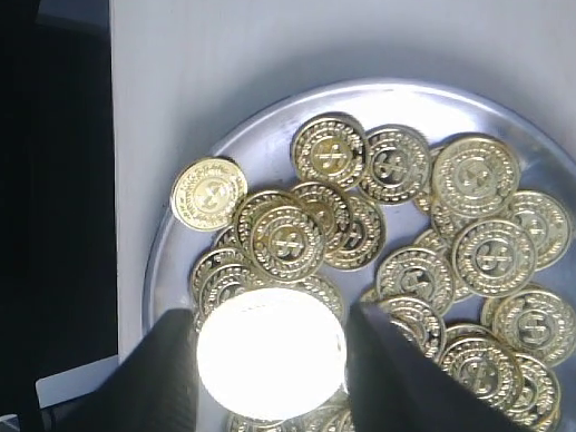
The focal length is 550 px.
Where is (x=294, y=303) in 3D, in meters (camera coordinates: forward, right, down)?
(0.122, 0.001, 0.019)

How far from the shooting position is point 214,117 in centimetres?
24.9

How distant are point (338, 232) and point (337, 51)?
81mm

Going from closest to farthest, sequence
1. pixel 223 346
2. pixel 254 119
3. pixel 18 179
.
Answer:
pixel 223 346, pixel 254 119, pixel 18 179

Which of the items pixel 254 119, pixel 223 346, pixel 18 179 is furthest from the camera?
pixel 18 179

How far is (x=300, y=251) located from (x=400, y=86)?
0.273ft

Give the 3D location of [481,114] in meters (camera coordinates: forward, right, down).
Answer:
(0.237, 0.082, -0.043)

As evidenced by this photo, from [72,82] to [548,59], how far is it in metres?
0.300

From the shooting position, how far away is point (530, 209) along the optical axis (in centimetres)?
24.2

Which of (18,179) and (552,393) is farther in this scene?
(18,179)

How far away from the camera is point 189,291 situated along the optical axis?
0.252 meters

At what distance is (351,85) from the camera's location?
23.4cm

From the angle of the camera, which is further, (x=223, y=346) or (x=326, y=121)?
(x=326, y=121)

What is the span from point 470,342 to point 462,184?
0.226 feet

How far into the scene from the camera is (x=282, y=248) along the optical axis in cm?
24.6

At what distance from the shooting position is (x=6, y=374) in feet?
1.313

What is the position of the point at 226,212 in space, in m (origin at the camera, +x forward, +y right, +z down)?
(0.245, -0.028, -0.002)

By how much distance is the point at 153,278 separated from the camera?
24.1 cm

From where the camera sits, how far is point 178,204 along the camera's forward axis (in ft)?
0.773

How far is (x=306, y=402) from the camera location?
0.420 ft

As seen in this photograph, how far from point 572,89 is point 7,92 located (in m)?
0.340

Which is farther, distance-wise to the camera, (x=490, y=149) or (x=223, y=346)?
(x=490, y=149)

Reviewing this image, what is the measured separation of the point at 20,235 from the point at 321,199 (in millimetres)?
235
